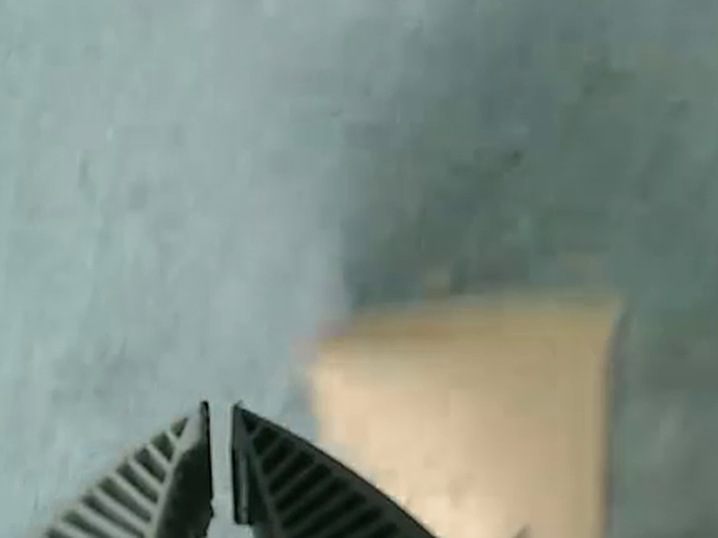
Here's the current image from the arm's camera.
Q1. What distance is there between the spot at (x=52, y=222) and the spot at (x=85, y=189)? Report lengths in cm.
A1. 1.6

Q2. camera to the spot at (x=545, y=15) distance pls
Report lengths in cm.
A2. 21.8

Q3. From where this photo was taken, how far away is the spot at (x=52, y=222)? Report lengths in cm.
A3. 24.2

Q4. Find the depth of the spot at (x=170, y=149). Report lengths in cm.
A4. 23.5

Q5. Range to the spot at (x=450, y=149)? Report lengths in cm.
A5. 22.0

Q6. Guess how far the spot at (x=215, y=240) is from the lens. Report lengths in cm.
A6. 23.1

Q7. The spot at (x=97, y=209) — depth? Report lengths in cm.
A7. 23.9

